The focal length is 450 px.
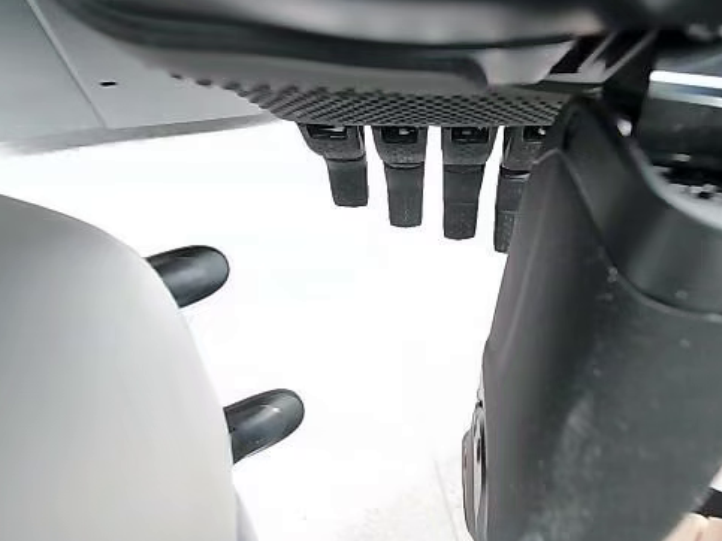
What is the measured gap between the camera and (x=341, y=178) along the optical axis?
0.154m

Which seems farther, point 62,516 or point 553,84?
point 62,516

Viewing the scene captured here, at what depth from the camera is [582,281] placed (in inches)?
2.00

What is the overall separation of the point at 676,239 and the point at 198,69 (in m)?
0.061

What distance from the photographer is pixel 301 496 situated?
0.636 metres

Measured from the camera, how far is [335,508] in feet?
2.136

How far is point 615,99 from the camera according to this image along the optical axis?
53 mm

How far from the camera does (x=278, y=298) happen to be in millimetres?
624

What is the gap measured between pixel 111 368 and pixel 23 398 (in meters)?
0.020

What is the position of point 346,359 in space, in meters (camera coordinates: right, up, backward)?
(-0.018, -0.125, -0.653)

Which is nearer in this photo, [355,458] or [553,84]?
[553,84]

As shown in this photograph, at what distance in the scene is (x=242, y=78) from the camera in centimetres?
6.4

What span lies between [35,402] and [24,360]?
1.0 cm

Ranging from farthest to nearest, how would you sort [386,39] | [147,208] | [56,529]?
[147,208], [56,529], [386,39]

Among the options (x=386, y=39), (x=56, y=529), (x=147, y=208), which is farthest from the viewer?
(x=147, y=208)

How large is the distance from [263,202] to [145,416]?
51.1cm

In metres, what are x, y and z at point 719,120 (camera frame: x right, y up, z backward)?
(0.040, 0.017, -0.045)

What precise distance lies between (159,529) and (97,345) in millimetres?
47

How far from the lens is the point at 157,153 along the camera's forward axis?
1.888 ft

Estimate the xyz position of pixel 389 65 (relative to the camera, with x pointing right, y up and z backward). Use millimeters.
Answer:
(4, 25, -55)

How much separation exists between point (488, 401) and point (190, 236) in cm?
56.5

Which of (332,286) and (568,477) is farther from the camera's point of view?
(332,286)

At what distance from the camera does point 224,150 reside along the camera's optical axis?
59.8 cm
